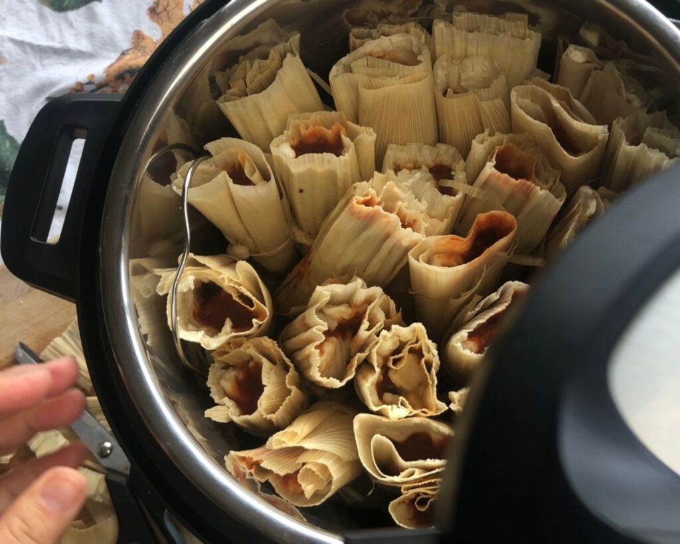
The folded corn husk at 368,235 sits 39.7 centimeters from the camera.
